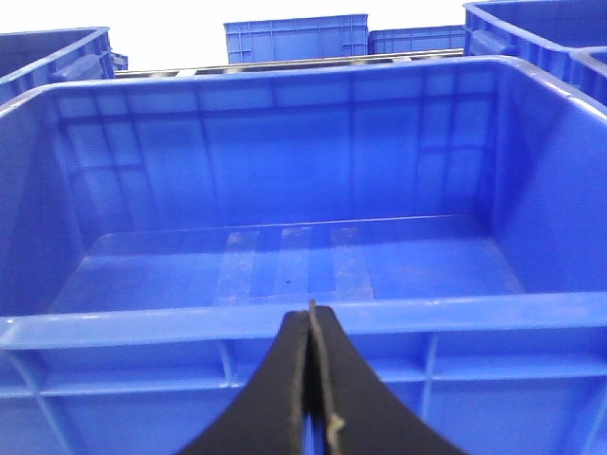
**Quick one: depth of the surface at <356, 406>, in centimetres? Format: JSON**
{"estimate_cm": 7.2}

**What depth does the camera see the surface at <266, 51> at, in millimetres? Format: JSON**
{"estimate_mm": 1391}

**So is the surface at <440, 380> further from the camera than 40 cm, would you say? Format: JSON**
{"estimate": false}

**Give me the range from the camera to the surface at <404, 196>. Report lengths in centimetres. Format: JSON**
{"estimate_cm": 47.4}

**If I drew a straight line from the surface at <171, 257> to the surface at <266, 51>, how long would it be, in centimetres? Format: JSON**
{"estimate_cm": 107.5}

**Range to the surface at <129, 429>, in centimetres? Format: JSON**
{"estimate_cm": 18.0}

